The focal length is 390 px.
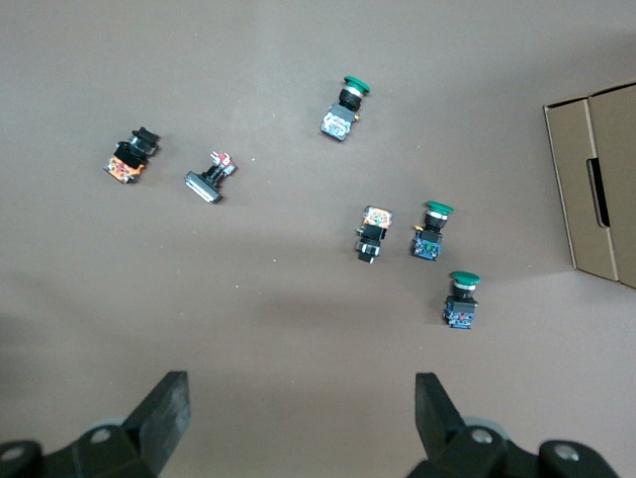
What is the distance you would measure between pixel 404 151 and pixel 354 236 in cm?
13.8

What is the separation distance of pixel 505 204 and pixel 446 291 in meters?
0.150

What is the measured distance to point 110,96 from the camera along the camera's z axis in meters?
0.529

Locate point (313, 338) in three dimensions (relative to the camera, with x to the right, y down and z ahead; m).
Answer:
(-0.006, 0.149, 0.585)

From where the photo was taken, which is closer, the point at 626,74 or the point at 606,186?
the point at 606,186

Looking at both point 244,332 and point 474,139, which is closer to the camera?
point 474,139

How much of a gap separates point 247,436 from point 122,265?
1.065ft

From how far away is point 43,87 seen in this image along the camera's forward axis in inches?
20.74

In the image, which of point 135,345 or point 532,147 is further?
point 135,345

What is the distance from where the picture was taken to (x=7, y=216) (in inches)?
21.77

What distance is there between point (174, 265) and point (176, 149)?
6.49 inches

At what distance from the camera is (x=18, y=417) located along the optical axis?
23.76 inches

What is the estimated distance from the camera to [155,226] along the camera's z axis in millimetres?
557

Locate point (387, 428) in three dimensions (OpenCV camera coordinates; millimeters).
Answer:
(110, 298, 609)

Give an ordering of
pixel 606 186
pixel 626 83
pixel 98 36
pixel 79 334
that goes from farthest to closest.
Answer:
pixel 79 334, pixel 98 36, pixel 606 186, pixel 626 83

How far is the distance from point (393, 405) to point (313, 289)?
0.738 ft

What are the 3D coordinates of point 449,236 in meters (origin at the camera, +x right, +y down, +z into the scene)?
(0.190, -0.004, 0.563)

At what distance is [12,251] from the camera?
0.561 metres

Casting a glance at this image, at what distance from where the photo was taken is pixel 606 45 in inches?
20.64

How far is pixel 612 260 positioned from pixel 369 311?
0.319m

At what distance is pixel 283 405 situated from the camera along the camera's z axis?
60.2cm

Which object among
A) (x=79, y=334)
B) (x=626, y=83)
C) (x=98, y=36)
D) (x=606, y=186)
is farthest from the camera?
(x=79, y=334)

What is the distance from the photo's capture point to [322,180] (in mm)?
549
